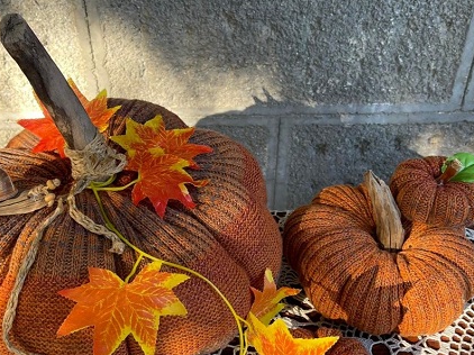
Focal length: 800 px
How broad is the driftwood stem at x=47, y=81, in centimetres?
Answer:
That'd be about 2.1 cm.
